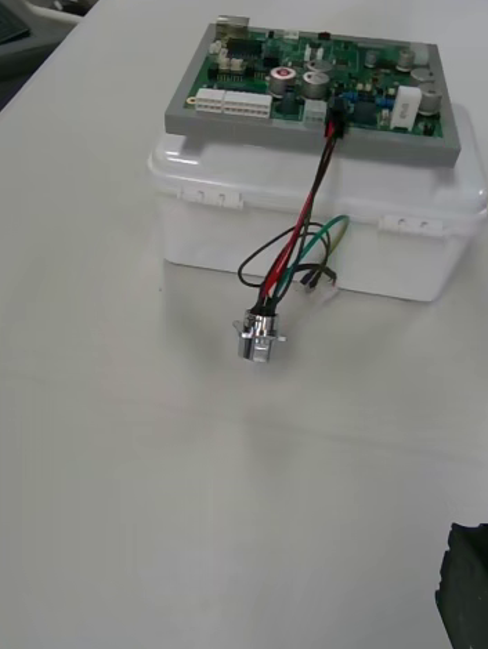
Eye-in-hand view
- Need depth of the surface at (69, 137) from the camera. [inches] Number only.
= 23.7
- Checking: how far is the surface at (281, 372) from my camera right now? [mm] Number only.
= 407
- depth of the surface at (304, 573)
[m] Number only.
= 0.317
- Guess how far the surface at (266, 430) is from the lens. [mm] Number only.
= 375
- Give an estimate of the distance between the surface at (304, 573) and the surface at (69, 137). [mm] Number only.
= 512
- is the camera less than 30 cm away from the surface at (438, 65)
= no
